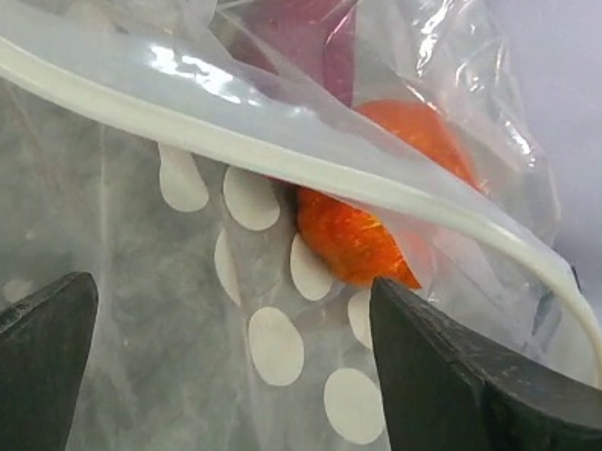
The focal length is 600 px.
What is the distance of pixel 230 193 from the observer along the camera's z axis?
22.5 cm

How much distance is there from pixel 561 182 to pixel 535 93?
3.64 inches

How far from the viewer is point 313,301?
0.258m

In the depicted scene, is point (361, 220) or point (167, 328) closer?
point (167, 328)

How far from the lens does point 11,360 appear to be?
96 mm

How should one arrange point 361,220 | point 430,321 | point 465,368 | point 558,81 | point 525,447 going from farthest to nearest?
point 558,81
point 361,220
point 430,321
point 465,368
point 525,447

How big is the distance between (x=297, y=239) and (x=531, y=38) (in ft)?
1.464

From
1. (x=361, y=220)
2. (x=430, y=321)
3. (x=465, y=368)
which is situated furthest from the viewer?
(x=361, y=220)

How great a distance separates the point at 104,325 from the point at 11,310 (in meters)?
0.060

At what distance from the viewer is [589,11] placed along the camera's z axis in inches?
22.07

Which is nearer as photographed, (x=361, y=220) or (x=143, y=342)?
(x=143, y=342)

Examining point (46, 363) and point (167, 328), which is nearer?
point (46, 363)

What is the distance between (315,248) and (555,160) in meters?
0.435

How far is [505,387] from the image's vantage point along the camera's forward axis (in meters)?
0.083

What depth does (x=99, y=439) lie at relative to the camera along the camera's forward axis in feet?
0.538

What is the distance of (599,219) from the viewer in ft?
1.965

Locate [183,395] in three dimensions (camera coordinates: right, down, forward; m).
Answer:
(-0.038, 0.055, 0.191)

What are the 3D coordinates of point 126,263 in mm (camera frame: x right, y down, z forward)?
(-54, 12, 182)

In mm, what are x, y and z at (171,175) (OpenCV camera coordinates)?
(-45, -17, 203)

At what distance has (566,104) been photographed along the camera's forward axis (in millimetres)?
589

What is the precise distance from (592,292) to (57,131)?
58.7cm

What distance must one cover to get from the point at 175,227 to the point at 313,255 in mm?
79

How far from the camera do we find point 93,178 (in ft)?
0.580
